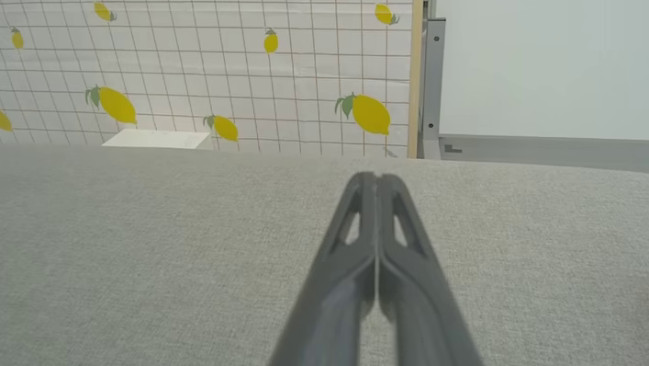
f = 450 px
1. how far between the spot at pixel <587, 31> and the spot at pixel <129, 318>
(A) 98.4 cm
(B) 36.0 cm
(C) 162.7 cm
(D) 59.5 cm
(A) 98.4 cm
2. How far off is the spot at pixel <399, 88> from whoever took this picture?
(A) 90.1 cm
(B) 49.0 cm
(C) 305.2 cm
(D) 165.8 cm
(A) 90.1 cm
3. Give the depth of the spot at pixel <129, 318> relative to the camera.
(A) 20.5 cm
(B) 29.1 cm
(B) 29.1 cm
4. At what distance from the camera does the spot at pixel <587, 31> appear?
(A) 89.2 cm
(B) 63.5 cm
(A) 89.2 cm
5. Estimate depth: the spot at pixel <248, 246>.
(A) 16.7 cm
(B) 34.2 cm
(B) 34.2 cm
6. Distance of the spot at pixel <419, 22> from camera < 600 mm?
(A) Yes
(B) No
(B) No
